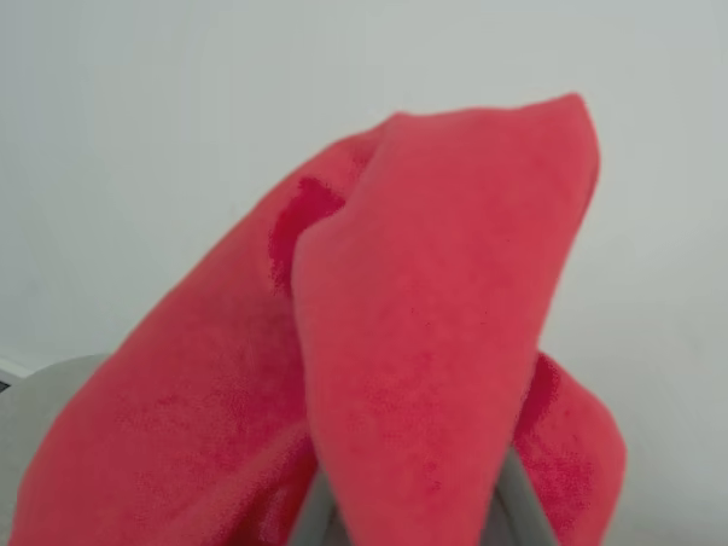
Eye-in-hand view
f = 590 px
range to the surface at x=715, y=358: 526 mm
viewer distance to the surface at x=628, y=108: 439 mm
distance from camera to the surface at x=676, y=221: 474 mm
